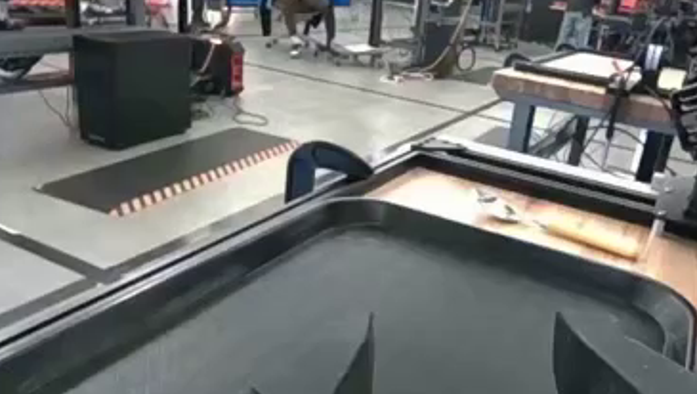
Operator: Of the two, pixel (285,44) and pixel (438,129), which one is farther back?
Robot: pixel (285,44)
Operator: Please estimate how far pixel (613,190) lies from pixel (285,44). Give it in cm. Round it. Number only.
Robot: 582
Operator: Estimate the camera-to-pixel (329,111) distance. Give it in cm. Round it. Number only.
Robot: 457
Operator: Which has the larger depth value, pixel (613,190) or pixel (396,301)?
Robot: pixel (613,190)
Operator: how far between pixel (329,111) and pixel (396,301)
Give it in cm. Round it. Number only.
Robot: 416
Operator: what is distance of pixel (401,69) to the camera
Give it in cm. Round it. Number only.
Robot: 578
